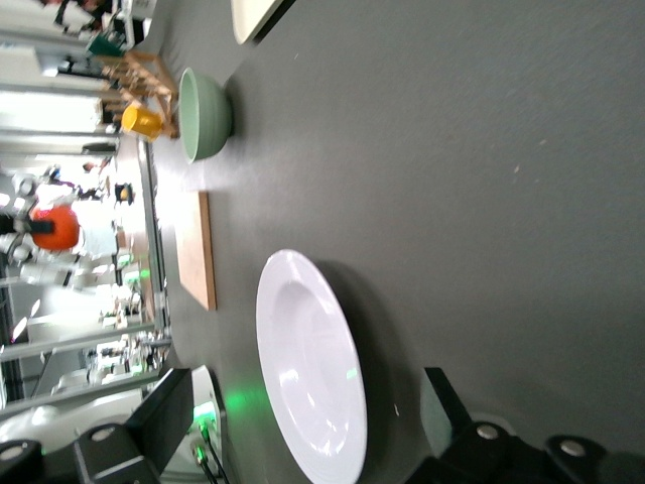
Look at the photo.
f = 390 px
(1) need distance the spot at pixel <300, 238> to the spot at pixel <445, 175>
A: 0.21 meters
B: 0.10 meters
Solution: A
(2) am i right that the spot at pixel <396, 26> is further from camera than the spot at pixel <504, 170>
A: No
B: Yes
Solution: B
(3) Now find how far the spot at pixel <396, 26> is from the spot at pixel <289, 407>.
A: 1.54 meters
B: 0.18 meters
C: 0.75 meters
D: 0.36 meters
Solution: D
